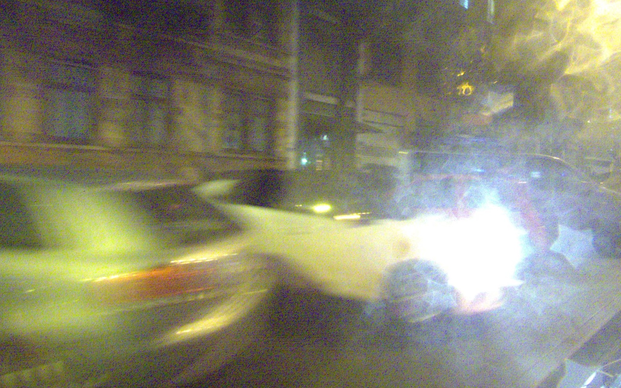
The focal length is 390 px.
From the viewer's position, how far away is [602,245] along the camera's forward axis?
7.84m

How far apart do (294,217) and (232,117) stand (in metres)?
13.4

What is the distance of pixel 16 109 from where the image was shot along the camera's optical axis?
28.6 ft

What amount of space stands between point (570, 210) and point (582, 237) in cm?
59

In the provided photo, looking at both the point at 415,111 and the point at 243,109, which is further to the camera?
the point at 415,111

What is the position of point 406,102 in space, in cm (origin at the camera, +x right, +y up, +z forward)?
(466, 432, 1915)

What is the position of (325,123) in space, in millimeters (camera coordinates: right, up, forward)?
(541, 2491, 14252)

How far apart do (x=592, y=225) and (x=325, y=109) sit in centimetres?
1032

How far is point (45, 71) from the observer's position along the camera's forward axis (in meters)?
11.1

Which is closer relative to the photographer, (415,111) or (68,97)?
(68,97)

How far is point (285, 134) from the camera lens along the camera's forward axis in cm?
1427

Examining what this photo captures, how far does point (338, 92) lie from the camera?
34.6 ft

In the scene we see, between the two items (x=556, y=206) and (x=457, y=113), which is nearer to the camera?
(x=556, y=206)

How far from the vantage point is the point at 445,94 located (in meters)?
21.6

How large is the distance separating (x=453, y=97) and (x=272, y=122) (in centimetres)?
1272

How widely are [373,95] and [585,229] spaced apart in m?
11.0

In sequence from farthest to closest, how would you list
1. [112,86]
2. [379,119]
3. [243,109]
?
[379,119], [243,109], [112,86]

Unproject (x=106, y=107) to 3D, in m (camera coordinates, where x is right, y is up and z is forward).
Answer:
(-5.36, 2.17, 9.99)

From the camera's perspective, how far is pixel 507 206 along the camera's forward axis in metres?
5.44

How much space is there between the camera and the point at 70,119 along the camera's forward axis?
46.1 ft

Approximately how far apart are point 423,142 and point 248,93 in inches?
271

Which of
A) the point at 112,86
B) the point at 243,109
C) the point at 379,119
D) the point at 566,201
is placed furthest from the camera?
the point at 379,119

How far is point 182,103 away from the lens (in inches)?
450
